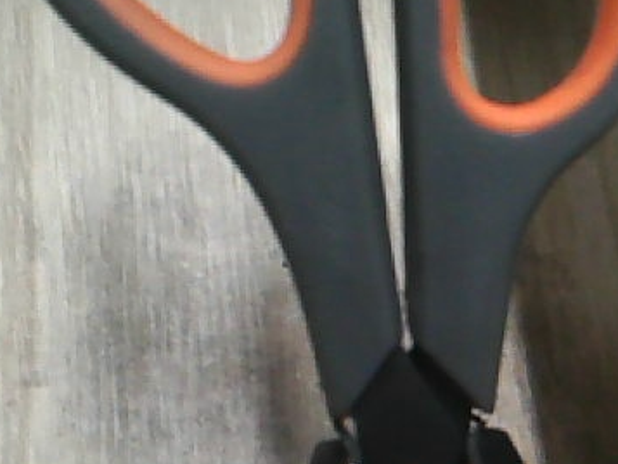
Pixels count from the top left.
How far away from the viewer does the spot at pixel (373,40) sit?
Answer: roughly 22 centimeters
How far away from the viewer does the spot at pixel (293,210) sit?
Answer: roughly 10 centimeters
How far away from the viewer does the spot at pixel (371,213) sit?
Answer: roughly 10 centimeters
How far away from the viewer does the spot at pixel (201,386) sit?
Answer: roughly 18 centimeters
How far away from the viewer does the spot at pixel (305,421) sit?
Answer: roughly 18 centimeters
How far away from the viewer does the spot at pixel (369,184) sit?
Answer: roughly 10 centimeters
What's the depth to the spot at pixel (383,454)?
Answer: roughly 11 centimeters
